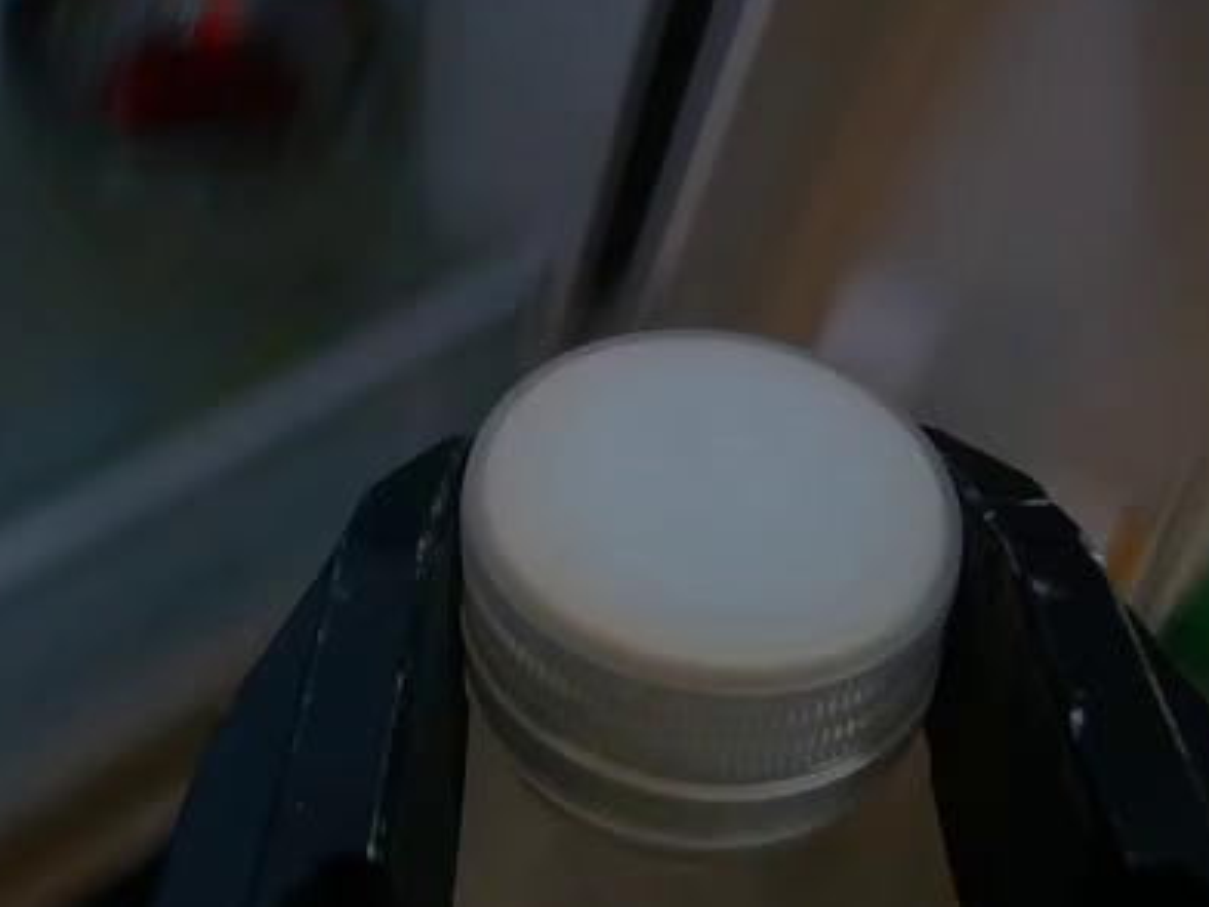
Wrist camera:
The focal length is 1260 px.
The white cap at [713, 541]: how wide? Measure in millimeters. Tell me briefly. The physical width of the white cap at [713, 541] comes out to 32 millimeters.
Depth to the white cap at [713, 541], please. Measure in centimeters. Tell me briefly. The white cap at [713, 541] has a depth from the camera of 8.7 centimeters.
